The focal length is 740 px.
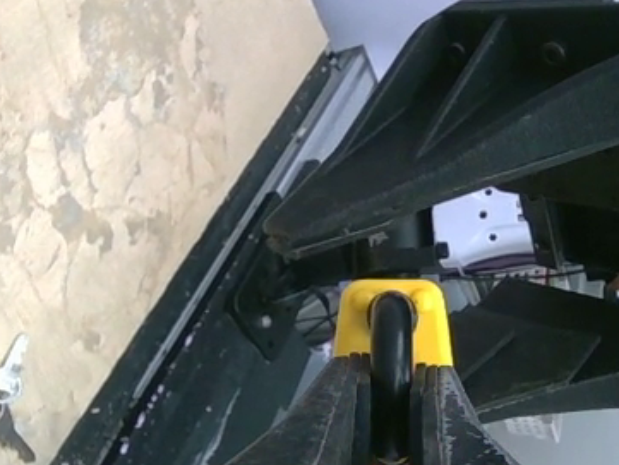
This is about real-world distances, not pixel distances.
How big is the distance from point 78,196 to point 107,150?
0.041 metres

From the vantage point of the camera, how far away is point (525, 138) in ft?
0.511

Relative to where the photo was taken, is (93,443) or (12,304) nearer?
(12,304)

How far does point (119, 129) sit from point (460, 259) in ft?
0.840

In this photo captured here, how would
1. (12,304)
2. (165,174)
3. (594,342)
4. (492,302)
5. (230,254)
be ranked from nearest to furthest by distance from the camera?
(594,342) → (492,302) → (12,304) → (165,174) → (230,254)

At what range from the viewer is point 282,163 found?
2.220ft

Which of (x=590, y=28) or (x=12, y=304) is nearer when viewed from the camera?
(x=590, y=28)

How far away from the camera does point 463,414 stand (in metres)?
0.106

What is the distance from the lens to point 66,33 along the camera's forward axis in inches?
19.10

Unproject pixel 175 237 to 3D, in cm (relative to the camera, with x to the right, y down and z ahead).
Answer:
(-9.1, 0.4, 54.4)

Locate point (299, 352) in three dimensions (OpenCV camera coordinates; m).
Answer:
(-0.007, 0.104, 0.647)

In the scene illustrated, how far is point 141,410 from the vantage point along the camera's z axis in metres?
0.493

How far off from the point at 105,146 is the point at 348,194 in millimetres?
368

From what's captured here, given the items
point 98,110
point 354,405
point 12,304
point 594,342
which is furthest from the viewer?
point 98,110

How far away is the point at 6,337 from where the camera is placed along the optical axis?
1.378 ft

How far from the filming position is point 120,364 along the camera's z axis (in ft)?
1.592

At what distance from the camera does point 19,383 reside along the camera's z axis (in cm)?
42.0

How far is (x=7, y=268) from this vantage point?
427 millimetres

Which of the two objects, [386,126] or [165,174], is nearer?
[386,126]

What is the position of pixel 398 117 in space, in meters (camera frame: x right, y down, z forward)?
(0.023, -0.028, 0.183)

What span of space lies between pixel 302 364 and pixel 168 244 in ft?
0.580

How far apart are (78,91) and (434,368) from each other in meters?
0.410

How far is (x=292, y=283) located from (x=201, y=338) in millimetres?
105
